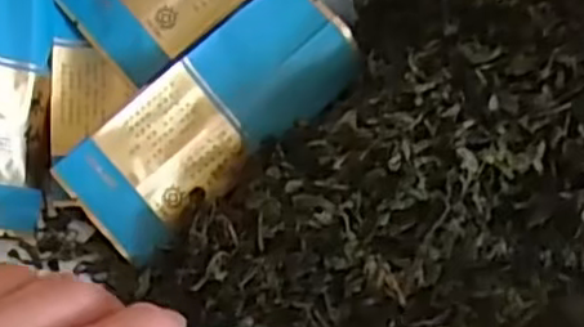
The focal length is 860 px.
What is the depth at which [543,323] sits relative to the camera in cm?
31.1

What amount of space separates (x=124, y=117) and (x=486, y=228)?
0.479 ft

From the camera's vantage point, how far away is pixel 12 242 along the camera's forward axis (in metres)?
0.347

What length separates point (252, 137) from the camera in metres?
0.356

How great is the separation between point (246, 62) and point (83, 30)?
0.232 feet

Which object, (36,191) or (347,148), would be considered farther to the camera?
(36,191)

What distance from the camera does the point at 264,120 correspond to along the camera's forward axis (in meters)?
0.358

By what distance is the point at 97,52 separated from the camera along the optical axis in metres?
0.361

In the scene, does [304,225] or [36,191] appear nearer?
[304,225]

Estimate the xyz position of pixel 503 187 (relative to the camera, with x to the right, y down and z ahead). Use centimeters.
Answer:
(7.5, 0.9, 31.6)

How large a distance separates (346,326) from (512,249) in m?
0.067

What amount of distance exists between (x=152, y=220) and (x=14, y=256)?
0.059m

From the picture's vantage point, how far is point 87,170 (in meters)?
0.336

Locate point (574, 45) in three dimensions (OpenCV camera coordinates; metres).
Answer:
(0.099, -0.041, 0.318)

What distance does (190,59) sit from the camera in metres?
0.347

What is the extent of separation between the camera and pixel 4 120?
1.097 ft

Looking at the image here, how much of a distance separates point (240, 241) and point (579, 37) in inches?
5.60

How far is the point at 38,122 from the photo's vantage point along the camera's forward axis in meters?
0.349

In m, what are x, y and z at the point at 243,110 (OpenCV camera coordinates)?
(-0.020, -0.022, 0.355)

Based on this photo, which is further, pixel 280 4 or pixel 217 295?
pixel 280 4

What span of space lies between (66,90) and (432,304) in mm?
173
